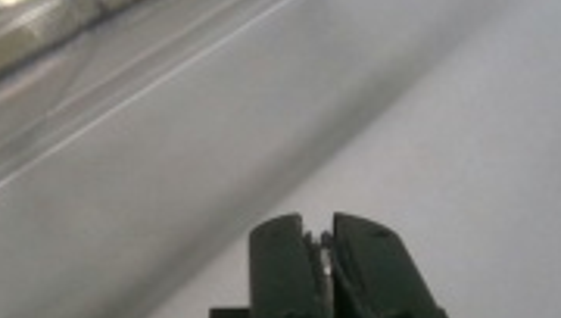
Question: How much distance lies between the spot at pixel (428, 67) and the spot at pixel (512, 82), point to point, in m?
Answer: Roughly 0.031 m.

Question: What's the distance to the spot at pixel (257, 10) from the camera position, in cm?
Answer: Roughly 24.5 cm.

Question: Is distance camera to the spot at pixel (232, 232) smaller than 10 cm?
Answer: No.

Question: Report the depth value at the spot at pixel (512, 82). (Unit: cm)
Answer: Roughly 24.6 cm.

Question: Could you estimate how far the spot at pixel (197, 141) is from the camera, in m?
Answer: Roughly 0.204 m.

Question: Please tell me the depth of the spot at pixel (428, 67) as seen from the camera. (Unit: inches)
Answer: Roughly 9.6 in.

